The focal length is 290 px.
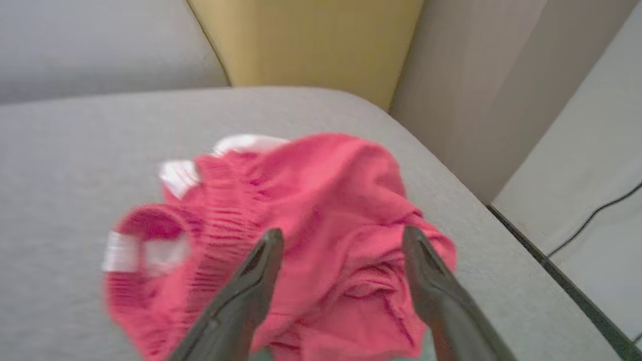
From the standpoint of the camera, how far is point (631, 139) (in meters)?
0.466

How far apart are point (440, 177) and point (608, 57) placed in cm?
44.6

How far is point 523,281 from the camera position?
21.0 centimetres

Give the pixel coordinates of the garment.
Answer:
[325,212]

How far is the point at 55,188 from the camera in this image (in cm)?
22.0

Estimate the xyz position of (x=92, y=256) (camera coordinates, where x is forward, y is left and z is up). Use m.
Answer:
(0.180, 0.139, -0.047)

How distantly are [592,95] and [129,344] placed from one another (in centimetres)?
72.2

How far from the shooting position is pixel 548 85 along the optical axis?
0.465 m

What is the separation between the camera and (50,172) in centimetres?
23.5

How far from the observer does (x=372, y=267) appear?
0.163m

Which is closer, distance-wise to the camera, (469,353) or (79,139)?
(469,353)

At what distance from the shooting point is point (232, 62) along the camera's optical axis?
546mm

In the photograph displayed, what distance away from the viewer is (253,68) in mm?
501

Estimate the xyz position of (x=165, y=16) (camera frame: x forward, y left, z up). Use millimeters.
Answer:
(660, 323, 340)

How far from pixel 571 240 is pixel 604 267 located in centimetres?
7.2

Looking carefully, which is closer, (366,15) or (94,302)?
(94,302)

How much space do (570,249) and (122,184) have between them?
748mm

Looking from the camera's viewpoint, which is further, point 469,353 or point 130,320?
point 130,320
